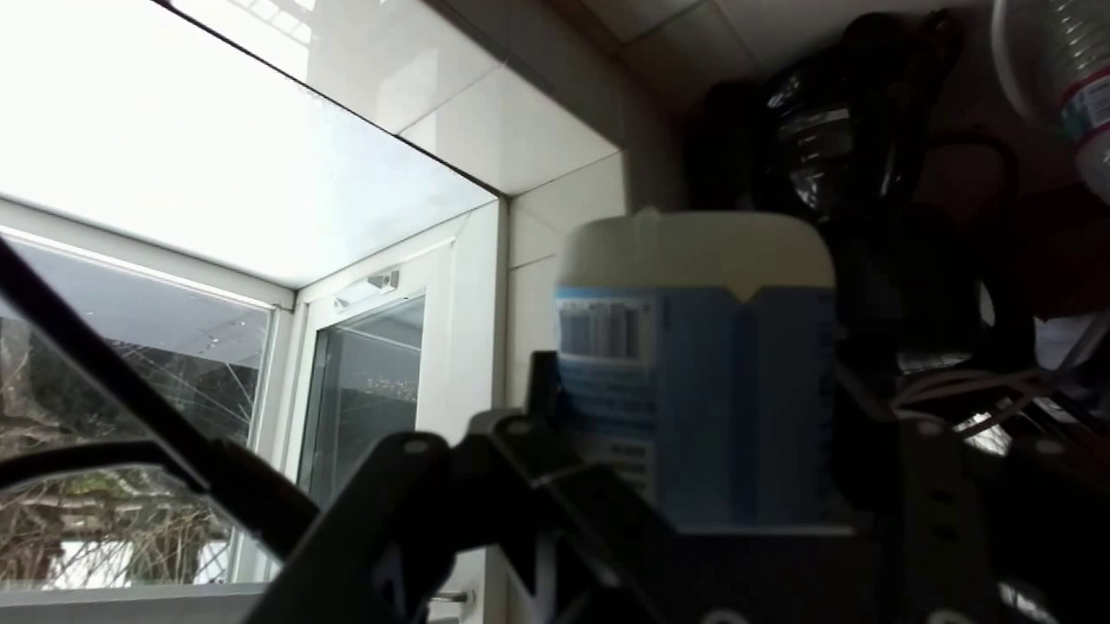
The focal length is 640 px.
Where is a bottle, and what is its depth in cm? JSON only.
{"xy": [693, 347], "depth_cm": 12.7}
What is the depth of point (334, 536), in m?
0.091
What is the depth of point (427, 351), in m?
0.567
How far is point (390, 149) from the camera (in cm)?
47.9
